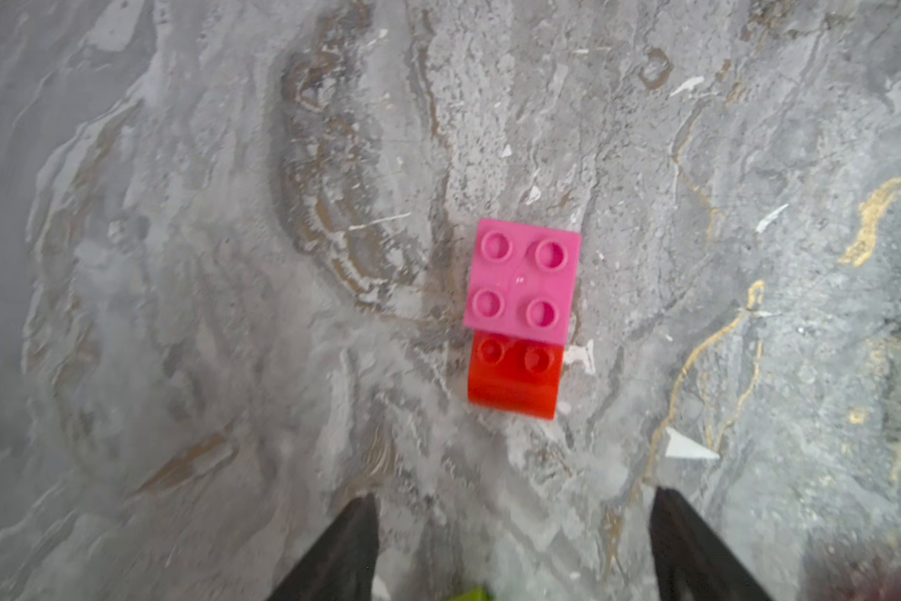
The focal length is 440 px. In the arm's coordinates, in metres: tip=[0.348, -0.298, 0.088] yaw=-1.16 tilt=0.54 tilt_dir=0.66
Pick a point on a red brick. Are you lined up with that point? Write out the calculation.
Red brick: at (515, 382)
Where the gripper would land: (542, 418)
Gap right in the image ≈ -0.007 m
Gap up in the image ≈ 0.017 m
Image right, in the arm's axes = (cos(yaw), sin(yaw)) = (cos(-1.16), sin(-1.16)) = (0.399, -0.917)
Image up, in the arm's axes = (-sin(yaw), cos(yaw)) = (0.917, 0.399)
Move = gap right × image right + gap up × image up = -0.007 × (0.399, -0.917) + 0.017 × (0.917, 0.399) = (0.013, 0.013) m
New position = tip + move = (0.348, -0.298) + (0.013, 0.013) = (0.361, -0.285) m
Length of the move = √(0.013² + 0.013²) = 0.018 m
Lined up (within 0.02 m)? 0.018 < 0.02, so yes
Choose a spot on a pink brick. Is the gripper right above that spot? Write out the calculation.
Pink brick: at (521, 275)
Where the gripper would land: (542, 418)
Gap right in the image ≈ -0.002 m
Gap up in the image ≈ 0.048 m
Image right, in the arm's axes = (cos(yaw), sin(yaw)) = (cos(-1.16), sin(-1.16)) = (0.399, -0.917)
Image up, in the arm's axes = (-sin(yaw), cos(yaw)) = (0.917, 0.399)
Move = gap right × image right + gap up × image up = -0.002 × (0.399, -0.917) + 0.048 × (0.917, 0.399) = (0.043, 0.021) m
New position = tip + move = (0.348, -0.298) + (0.043, 0.021) = (0.391, -0.277) m
Length of the move = √(0.043² + 0.021²) = 0.048 m
Lined up (within 0.02 m)? 0.048 ≥ 0.02, so no
